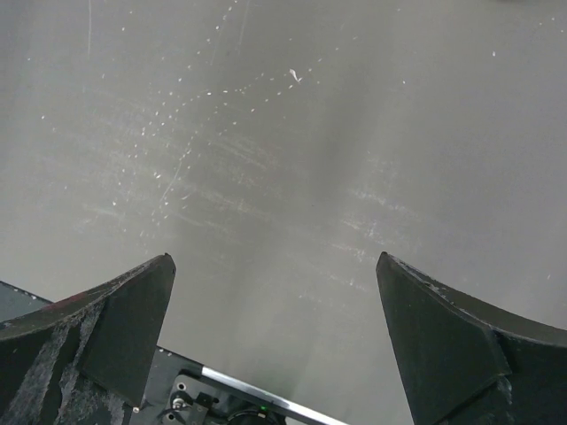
- Is the gap between the camera and the spot at (132, 217) smaller than 9 inches? True or false?
- False
- Is the gap between the camera and the spot at (283, 35) smaller than 30 inches? True or false?
- True
- Is the gap between the camera and the spot at (34, 279) smaller than 7 inches? True or false?
- False
- Is the gap between the camera and the spot at (445, 252) smaller than 8.3 inches? True or false?
- False
- Is the gap between the camera and the spot at (176, 46) smaller than 5 inches? True or false?
- False
